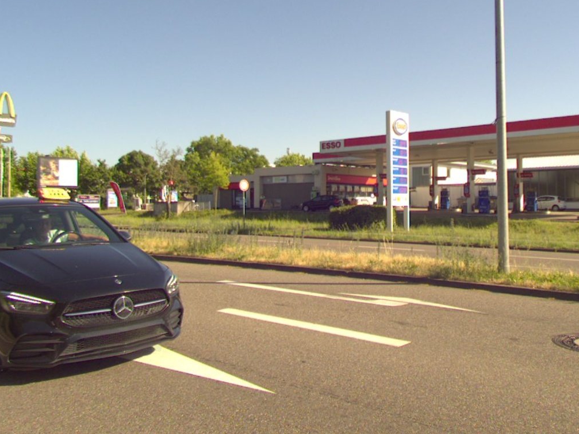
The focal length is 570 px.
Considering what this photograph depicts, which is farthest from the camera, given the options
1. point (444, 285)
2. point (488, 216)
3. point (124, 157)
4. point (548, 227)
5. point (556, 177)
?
point (124, 157)

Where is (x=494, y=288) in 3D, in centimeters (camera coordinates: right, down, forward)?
(316, 107, 871)

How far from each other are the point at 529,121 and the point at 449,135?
537 cm

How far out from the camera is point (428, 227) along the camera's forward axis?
34.2 m

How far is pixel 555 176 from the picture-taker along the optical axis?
180 ft

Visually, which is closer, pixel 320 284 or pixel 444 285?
pixel 444 285

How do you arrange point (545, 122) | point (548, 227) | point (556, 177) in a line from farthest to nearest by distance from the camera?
point (556, 177), point (545, 122), point (548, 227)

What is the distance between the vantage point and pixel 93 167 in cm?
6952

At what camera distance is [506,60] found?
9.32m

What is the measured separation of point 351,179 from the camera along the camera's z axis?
5775 cm

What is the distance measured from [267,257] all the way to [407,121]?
20999mm

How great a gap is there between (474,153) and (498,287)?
33.5m

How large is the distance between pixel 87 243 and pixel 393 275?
5.65m

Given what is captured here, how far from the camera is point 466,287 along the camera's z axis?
357 inches

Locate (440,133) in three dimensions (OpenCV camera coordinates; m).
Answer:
(10.12, -5.42, 37.80)

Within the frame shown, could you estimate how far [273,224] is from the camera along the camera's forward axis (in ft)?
124

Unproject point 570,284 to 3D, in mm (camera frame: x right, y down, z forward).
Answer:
(4138, 969, 8272)

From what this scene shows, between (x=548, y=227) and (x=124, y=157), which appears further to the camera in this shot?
(x=124, y=157)

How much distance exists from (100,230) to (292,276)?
4.77 m

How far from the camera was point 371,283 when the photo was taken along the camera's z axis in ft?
32.4

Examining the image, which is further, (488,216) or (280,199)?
(280,199)

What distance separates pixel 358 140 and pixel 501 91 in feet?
110

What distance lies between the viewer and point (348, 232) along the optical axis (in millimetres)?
32018
